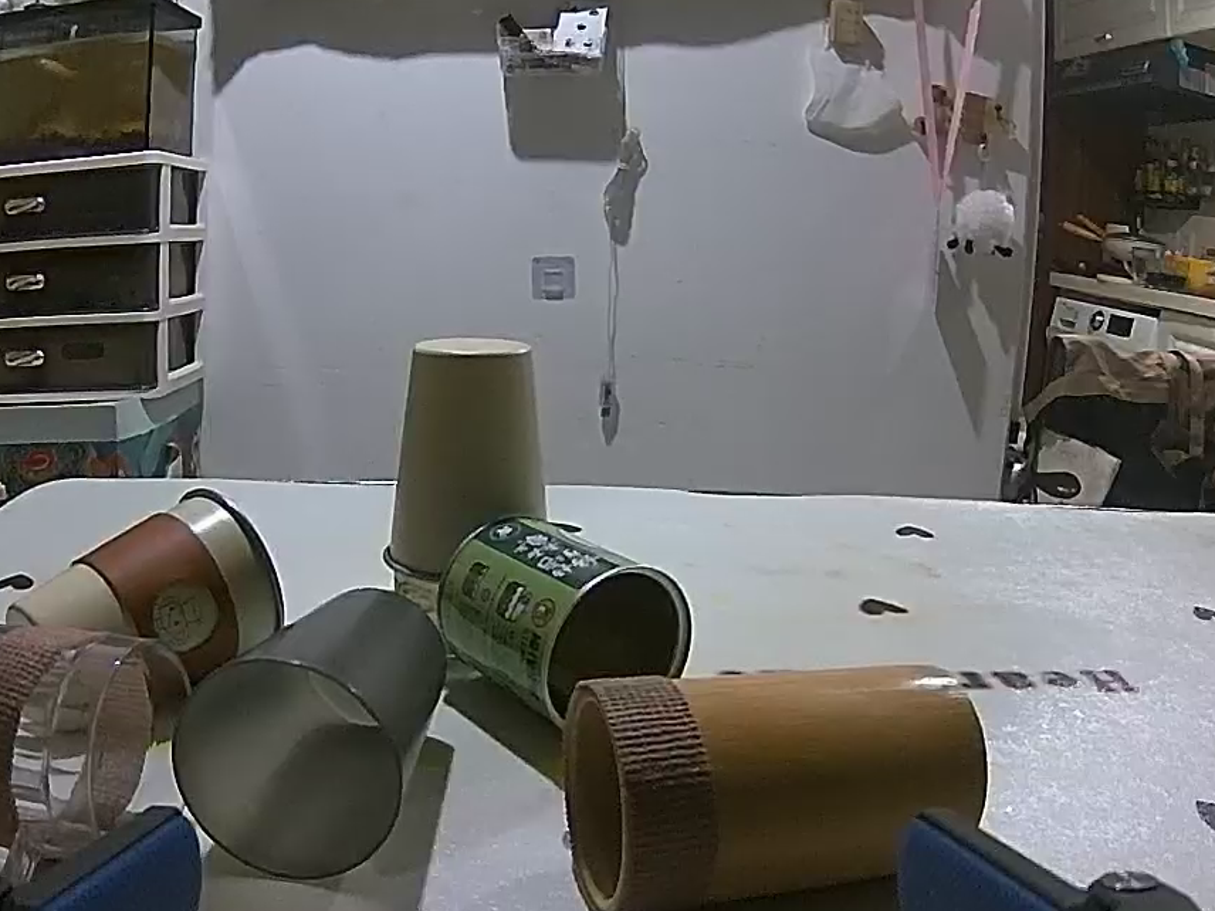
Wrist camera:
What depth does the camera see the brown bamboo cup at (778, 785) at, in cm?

about 28.6 centimeters

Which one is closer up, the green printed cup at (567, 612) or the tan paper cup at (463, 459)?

the green printed cup

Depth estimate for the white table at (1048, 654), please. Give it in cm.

about 51.0 centimeters

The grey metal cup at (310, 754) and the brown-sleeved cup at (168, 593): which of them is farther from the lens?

the brown-sleeved cup

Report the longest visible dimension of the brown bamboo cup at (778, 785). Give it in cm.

about 13.2 centimeters

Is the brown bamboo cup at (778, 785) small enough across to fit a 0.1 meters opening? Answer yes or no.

yes

